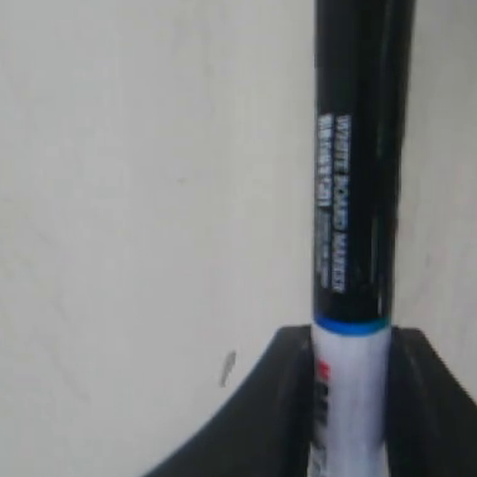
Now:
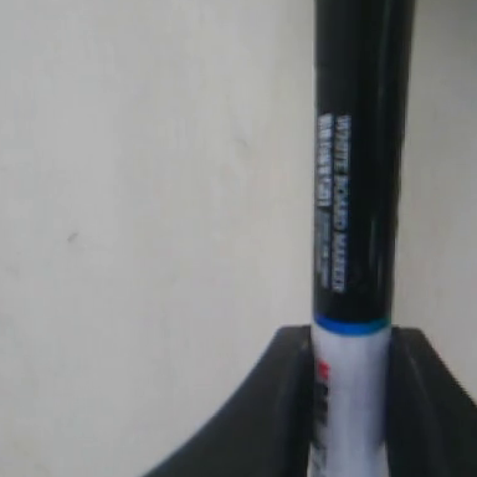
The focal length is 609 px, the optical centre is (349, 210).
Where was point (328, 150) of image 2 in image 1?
moved
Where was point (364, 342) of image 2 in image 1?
moved
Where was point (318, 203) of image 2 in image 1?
moved
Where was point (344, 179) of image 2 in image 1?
moved
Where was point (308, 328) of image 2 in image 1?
on the gripper
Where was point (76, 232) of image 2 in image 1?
out of view
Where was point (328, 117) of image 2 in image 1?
moved
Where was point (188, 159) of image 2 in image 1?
out of view
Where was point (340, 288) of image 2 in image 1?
moved
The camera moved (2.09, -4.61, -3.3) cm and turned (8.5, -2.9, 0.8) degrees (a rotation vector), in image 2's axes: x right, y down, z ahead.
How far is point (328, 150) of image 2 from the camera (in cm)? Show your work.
Match in image 1: it moved, so can't triangulate
Depth by eye: about 9.2 cm
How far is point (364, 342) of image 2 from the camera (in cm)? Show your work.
Match in image 1: it moved, so can't triangulate
Depth by eye: about 10.3 cm
